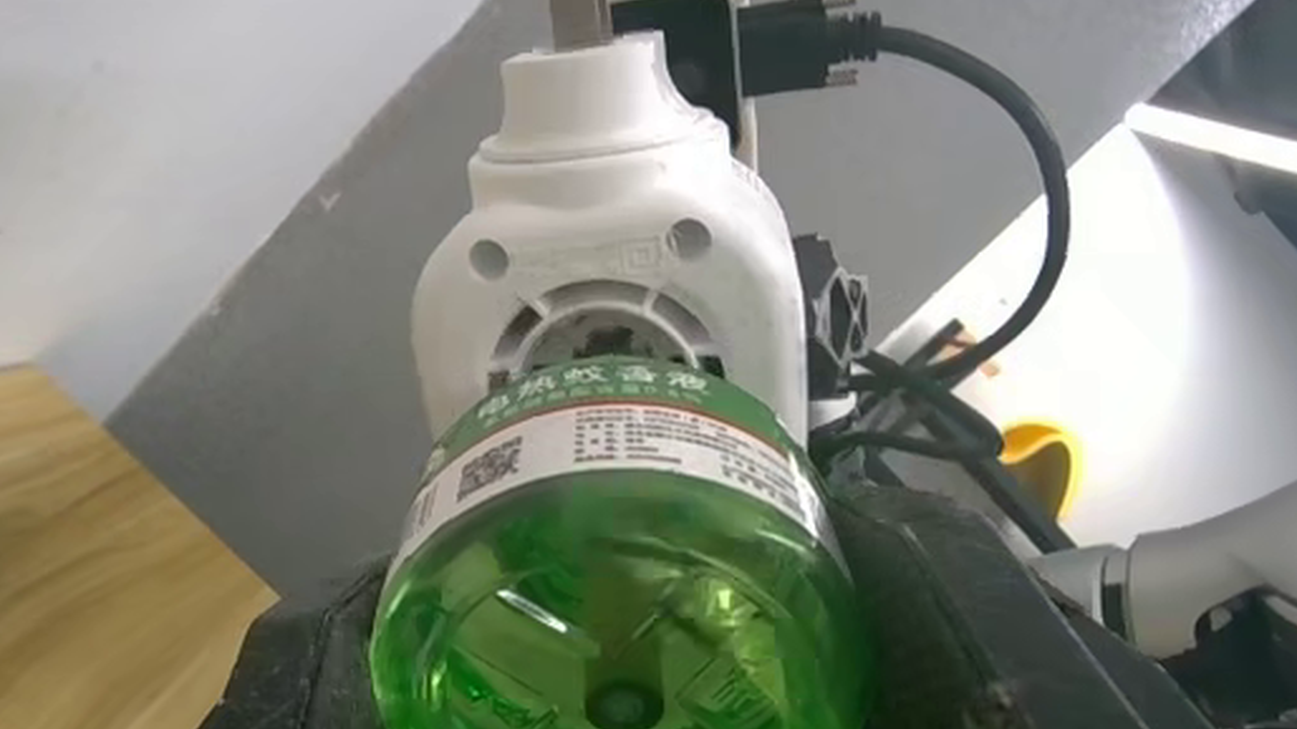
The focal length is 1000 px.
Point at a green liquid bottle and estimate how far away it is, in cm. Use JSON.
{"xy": [619, 649], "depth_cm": 8.6}
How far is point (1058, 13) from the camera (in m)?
0.626
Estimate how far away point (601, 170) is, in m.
0.119
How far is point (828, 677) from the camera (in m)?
0.084
